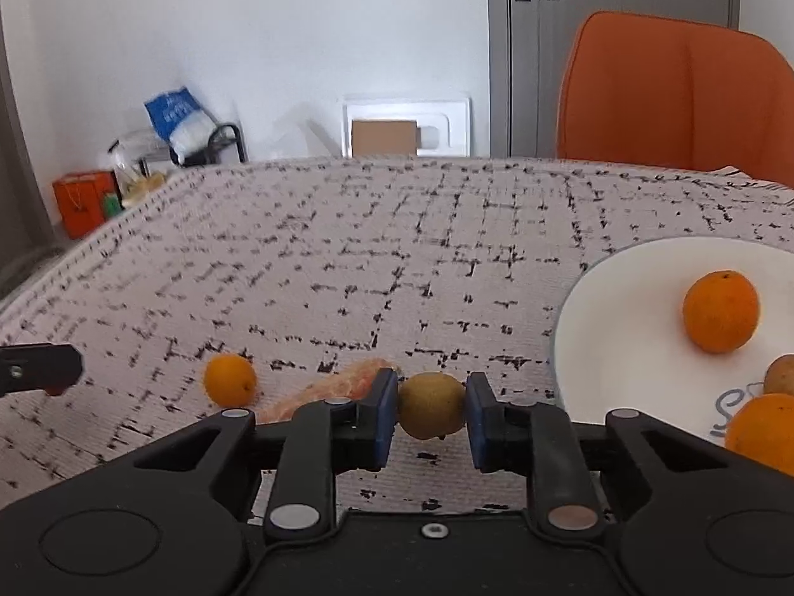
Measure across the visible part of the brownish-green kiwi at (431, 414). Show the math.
Actual size ~ 1.9 cm
Opposite edges: (431, 372), (431, 438)
Size in pixels = 438 - 372 = 66 px
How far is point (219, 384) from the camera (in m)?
0.191
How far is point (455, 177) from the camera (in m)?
0.418
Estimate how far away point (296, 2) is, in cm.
148.0
